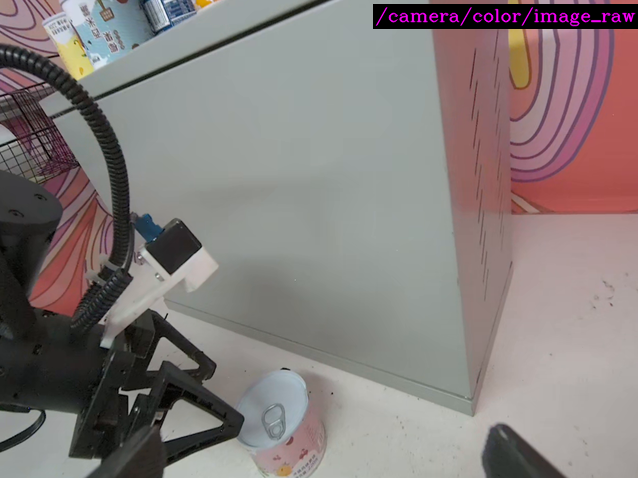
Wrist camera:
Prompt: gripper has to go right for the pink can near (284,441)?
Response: Nope

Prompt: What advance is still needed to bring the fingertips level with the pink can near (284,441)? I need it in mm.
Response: 128 mm

